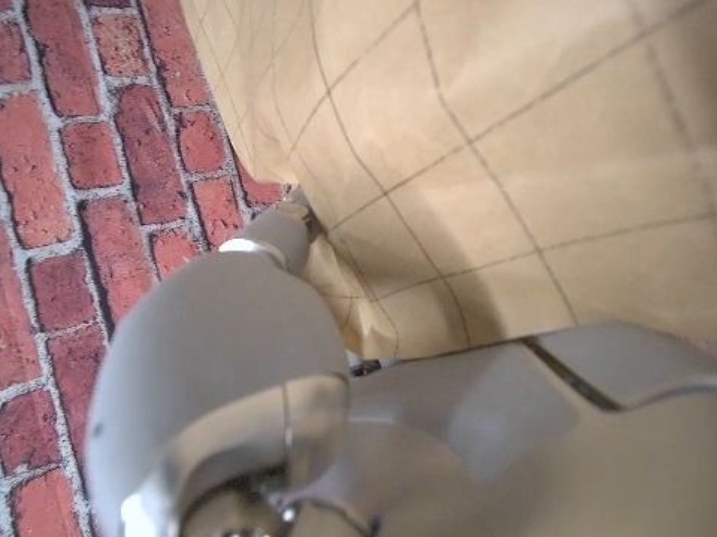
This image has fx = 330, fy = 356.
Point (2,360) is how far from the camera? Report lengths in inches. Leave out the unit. 15.1
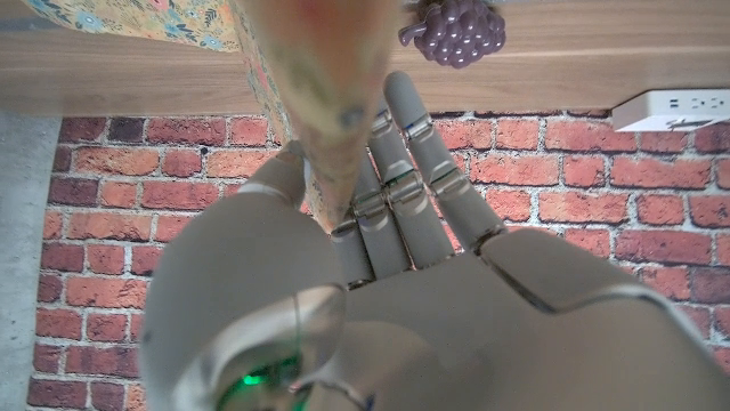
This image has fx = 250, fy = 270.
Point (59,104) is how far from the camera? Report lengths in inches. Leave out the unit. 21.3
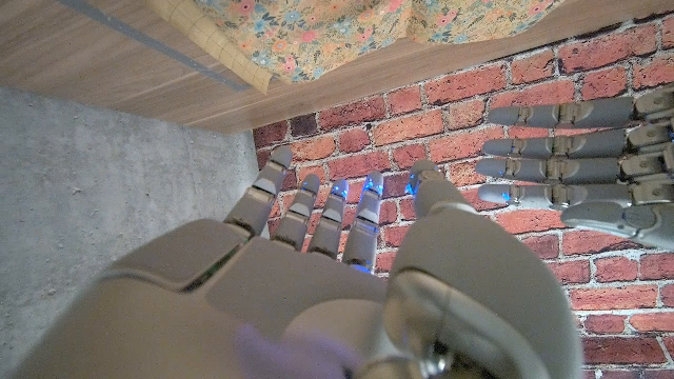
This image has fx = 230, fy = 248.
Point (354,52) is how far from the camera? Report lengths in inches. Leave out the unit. 14.7
